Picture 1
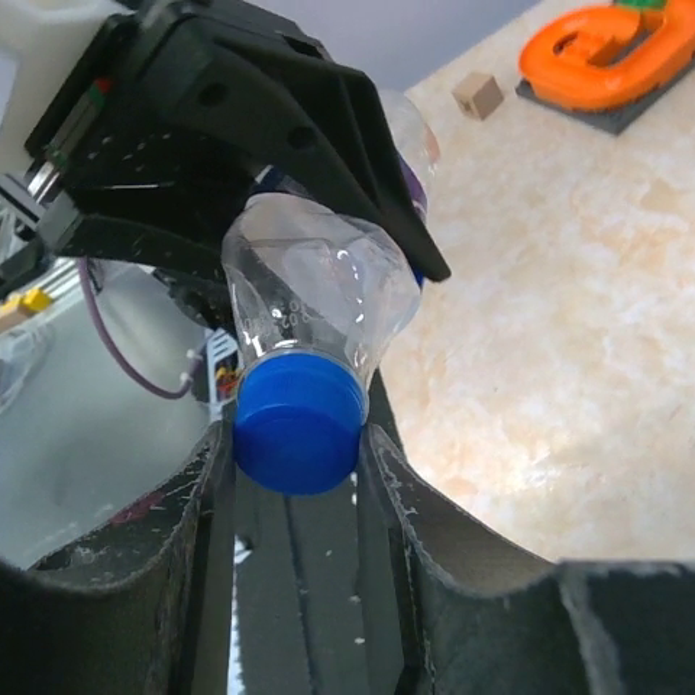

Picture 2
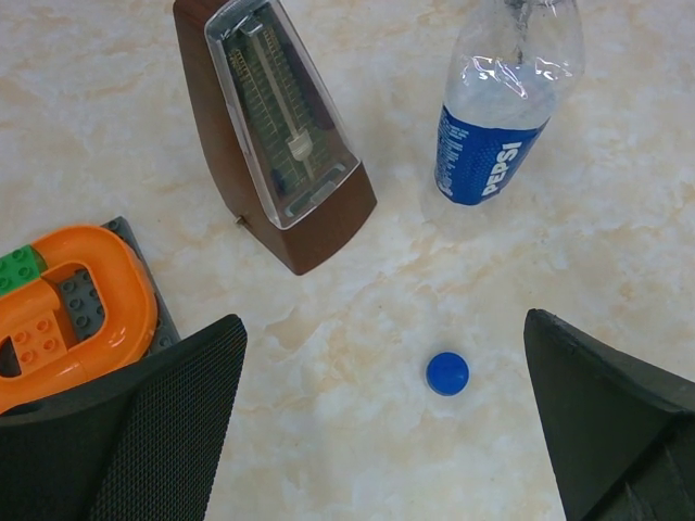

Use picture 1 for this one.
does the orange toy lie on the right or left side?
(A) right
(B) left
A
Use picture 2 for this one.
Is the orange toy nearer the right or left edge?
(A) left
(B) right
A
